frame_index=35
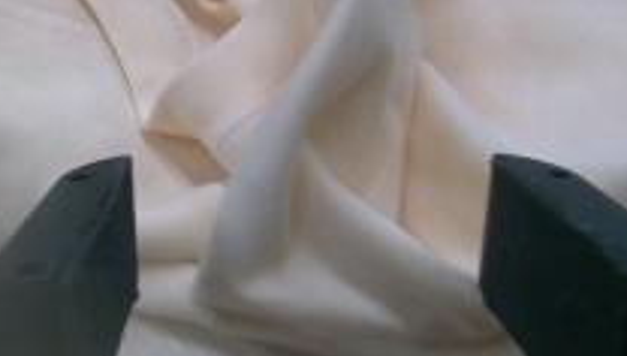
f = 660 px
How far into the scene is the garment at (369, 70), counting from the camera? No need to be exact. Around 116 millimeters
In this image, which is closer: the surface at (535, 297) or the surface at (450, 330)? The surface at (535, 297)
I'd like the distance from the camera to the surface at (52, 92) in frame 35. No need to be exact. Around 148 millimeters
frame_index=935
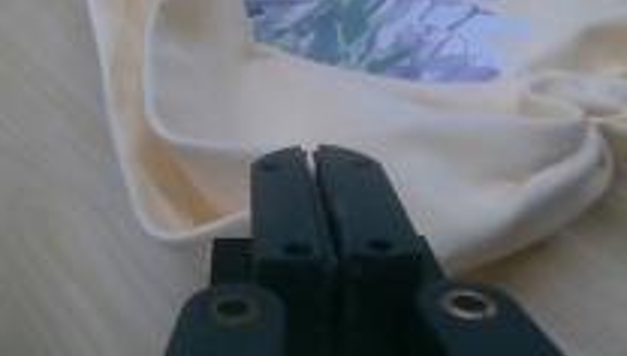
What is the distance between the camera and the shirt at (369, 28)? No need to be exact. Around 235 millimeters
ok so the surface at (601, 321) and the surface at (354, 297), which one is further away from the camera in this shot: The surface at (601, 321)
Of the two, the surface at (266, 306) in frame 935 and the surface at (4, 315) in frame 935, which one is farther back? The surface at (4, 315) in frame 935
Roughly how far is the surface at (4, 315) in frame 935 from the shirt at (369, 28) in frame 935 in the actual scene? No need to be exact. Around 152 millimeters
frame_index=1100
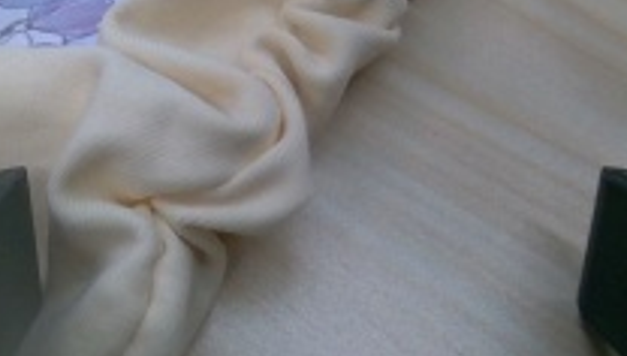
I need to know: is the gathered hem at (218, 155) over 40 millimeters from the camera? Yes
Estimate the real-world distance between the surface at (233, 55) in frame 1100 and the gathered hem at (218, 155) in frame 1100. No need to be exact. Around 29 millimeters
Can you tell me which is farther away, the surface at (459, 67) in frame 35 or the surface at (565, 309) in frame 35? The surface at (459, 67) in frame 35
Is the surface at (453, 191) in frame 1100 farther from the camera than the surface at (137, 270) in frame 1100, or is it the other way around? The surface at (453, 191) in frame 1100
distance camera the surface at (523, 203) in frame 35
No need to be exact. Around 90 millimeters
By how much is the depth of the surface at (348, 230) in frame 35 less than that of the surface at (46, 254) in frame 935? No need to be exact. 69 millimeters
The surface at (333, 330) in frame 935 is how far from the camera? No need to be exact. Around 83 millimeters
